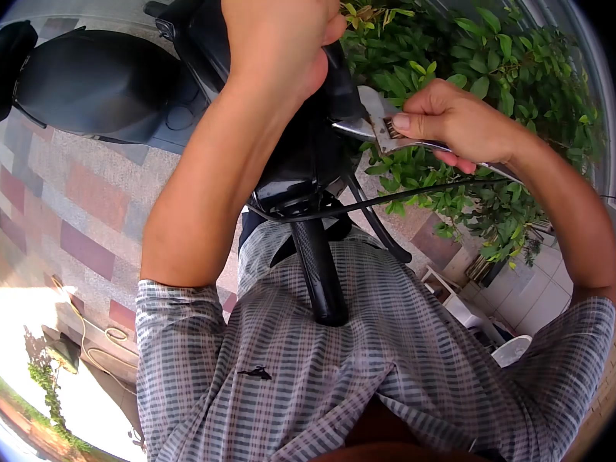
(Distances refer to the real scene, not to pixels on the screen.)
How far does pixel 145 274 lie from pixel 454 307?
5.661ft

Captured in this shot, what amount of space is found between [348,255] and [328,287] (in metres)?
0.101

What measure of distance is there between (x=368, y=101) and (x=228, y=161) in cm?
14.8

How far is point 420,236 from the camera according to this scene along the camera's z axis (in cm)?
175.4

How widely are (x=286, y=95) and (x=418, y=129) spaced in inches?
5.12

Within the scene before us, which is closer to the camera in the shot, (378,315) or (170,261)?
(170,261)

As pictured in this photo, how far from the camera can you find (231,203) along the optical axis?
0.186 m

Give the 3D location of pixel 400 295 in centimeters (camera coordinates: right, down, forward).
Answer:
(11.0, 7.6, 25.7)

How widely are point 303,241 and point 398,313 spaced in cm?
13.1

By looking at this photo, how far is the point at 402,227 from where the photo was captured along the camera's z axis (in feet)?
5.386

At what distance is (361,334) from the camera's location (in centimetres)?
19.8

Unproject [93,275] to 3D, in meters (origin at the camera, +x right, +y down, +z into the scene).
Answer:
(-1.764, 0.361, 1.328)

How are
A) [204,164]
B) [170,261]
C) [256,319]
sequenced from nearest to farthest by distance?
1. [204,164]
2. [170,261]
3. [256,319]

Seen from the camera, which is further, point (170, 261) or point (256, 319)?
point (256, 319)

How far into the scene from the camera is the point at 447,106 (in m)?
0.155

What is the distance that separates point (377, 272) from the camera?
11.79 inches

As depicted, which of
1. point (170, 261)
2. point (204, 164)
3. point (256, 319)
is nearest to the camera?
point (204, 164)

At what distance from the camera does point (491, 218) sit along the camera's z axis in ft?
2.550

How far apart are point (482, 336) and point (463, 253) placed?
33.59 inches

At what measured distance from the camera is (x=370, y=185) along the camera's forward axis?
4.765 ft

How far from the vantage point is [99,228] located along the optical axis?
3.927ft

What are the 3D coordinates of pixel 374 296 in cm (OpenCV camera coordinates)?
(7.9, 7.7, 26.5)
